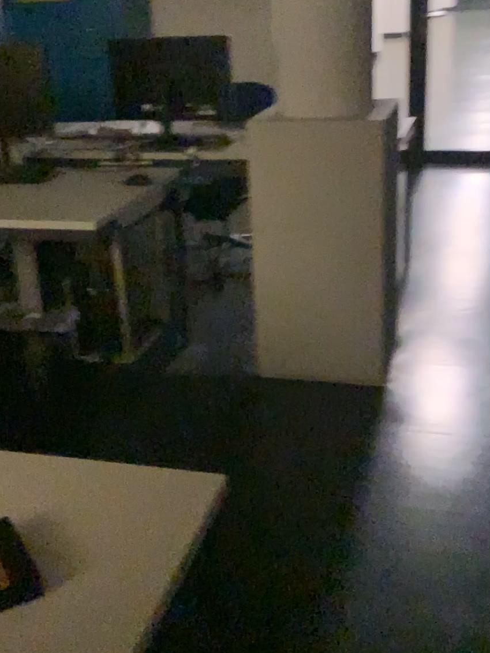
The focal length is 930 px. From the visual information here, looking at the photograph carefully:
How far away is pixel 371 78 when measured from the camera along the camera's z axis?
3.22m

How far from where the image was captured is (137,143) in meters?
3.94

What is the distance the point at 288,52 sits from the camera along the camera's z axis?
3086mm

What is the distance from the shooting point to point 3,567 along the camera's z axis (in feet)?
3.84

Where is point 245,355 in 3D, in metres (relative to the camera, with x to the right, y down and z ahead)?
(0.00, 0.11, 3.64)

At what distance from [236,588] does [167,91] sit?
2603 mm

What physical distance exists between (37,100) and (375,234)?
4.56 feet

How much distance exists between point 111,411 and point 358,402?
0.86 m

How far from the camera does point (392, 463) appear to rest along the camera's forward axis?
9.37 ft

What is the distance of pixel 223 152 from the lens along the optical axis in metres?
3.85

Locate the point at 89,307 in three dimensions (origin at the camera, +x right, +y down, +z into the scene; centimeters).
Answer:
(-56, -7, 333)

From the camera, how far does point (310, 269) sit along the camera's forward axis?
3.27 metres

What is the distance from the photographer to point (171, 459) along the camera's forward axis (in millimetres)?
2925

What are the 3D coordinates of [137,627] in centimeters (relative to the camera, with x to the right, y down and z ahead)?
(-13, 36, 111)

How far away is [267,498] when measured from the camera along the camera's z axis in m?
2.69
